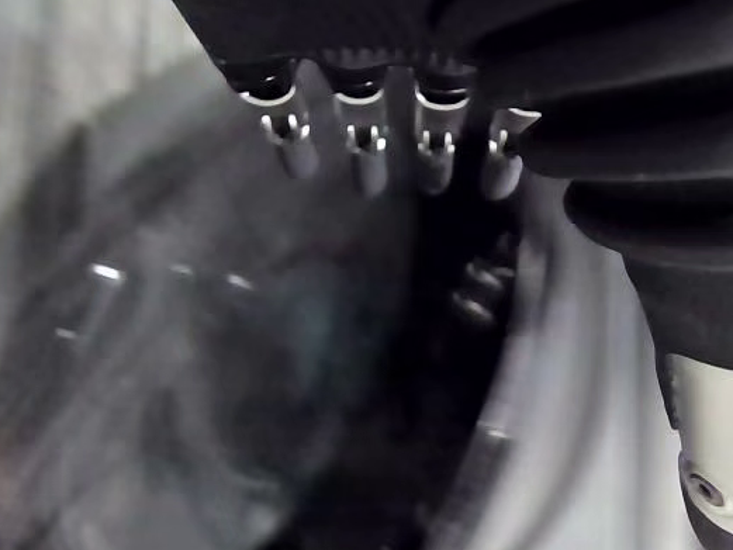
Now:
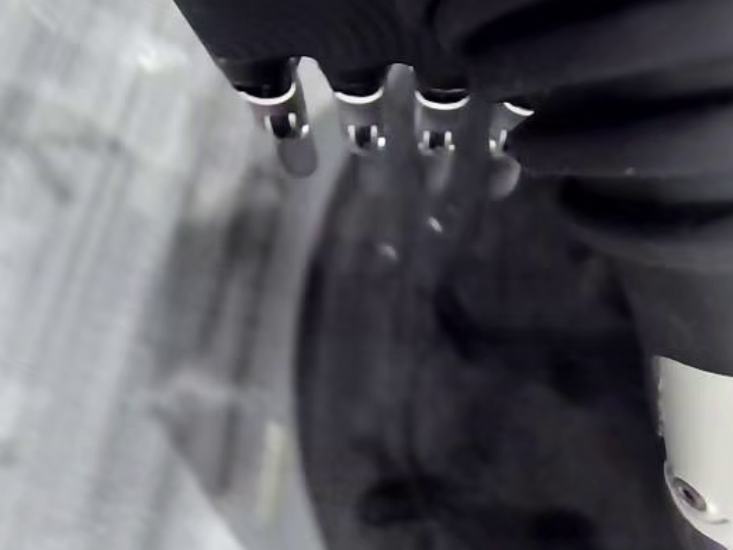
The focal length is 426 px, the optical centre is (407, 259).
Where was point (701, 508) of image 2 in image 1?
on the gripper
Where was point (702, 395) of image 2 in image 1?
on the gripper
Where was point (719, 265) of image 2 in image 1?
on the gripper
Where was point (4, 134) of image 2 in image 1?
out of view
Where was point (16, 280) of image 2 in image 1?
out of view
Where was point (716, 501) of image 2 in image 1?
on the gripper
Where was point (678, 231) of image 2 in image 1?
on the gripper
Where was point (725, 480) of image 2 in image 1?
on the gripper
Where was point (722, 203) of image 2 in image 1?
on the gripper
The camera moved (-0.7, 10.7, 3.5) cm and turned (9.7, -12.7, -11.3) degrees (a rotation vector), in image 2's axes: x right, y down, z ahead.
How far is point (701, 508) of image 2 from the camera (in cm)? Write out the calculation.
Match in image 1: it moves with the camera, so can't triangulate
Estimated depth: about 8.8 cm
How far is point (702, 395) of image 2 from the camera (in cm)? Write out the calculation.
Match in image 1: it moves with the camera, so can't triangulate
Estimated depth: about 6.8 cm
